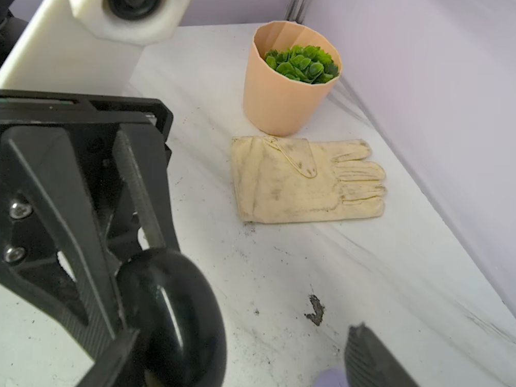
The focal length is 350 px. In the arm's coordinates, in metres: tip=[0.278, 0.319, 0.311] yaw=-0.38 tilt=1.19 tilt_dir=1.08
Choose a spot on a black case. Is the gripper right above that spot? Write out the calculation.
Black case: at (181, 341)
Spot straight below the gripper: (230, 353)
Error right in the picture ≈ -0.015 m
Error up in the picture ≈ 0.002 m
Picture right, in the arm's axes = (cos(yaw), sin(yaw)) = (cos(-0.38), sin(-0.38)) = (0.929, -0.371)
Picture up, in the arm's axes = (-sin(yaw), cos(yaw)) = (0.371, 0.929)
Move = error right × picture right + error up × picture up = -0.015 × (0.929, -0.371) + 0.002 × (0.371, 0.929) = (-0.013, 0.007) m
Goal = tip + move = (0.278, 0.319) + (-0.013, 0.007) = (0.265, 0.326) m
Distance to move = √((-0.013)² + 0.007²) = 0.015 m
Lined up (within 0.02 m)? 0.015 < 0.02, so yes
